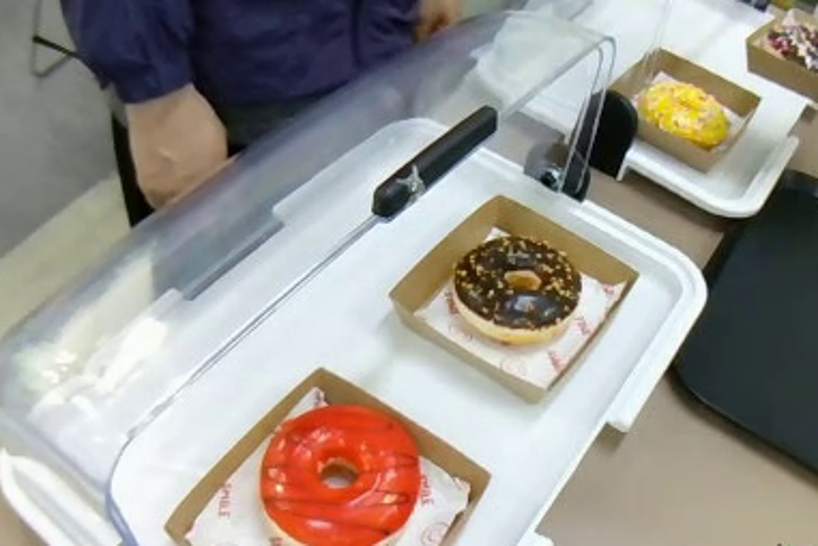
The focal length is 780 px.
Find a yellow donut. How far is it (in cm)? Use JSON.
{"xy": [677, 108], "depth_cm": 74.1}
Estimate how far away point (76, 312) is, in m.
0.32
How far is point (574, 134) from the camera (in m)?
0.60
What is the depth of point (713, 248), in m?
0.67
